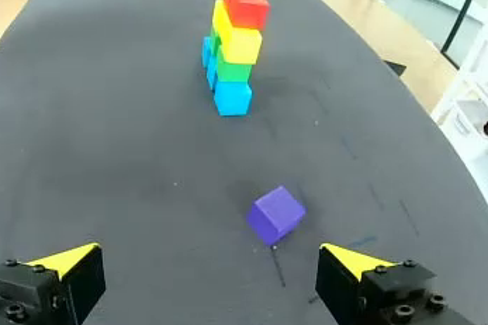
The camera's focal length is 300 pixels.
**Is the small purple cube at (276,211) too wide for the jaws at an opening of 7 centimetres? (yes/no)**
No

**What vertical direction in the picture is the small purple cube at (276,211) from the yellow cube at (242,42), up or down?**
Down

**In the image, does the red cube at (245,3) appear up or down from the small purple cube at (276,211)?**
Up

